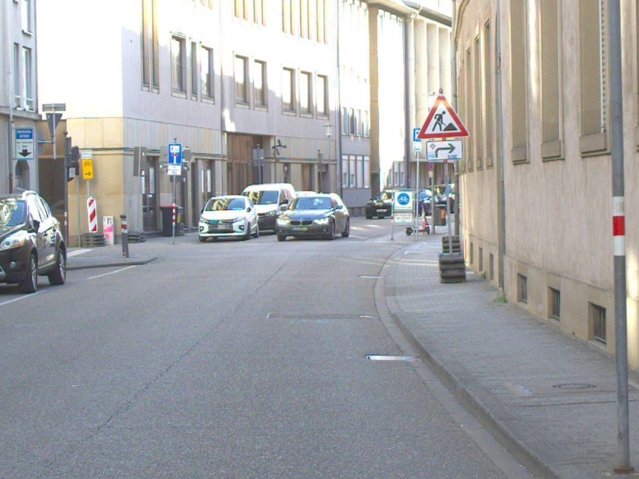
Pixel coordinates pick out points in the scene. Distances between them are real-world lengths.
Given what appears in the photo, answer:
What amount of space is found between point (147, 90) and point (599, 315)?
43.4 metres

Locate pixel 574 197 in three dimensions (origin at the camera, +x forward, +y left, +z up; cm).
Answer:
(1891, -258, 42)

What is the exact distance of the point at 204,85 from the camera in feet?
223

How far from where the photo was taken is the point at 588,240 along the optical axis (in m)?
18.1

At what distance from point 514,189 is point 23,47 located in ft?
63.4

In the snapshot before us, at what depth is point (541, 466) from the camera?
1059 centimetres

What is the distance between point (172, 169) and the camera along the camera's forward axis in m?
63.6

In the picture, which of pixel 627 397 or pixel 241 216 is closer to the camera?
pixel 627 397

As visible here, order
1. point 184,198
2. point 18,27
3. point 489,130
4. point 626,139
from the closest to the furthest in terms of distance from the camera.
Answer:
point 626,139
point 489,130
point 18,27
point 184,198

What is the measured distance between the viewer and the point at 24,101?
43660mm

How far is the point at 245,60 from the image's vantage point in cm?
7464

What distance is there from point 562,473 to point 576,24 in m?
10.6

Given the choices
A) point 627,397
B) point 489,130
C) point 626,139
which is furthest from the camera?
point 489,130

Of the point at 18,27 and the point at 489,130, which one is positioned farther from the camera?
the point at 18,27

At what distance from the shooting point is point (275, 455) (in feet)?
36.7

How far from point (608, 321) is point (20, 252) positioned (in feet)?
49.5

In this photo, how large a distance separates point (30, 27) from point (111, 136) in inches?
586

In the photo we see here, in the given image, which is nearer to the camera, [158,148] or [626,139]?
[626,139]

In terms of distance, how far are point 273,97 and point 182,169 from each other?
73.4 ft

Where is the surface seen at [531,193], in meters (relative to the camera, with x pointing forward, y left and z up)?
(22.78, -2.59, 0.56)

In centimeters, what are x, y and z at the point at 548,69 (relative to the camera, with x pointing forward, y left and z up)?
(2096, -257, 190)

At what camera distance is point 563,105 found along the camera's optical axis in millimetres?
19858

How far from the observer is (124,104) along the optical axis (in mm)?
58862
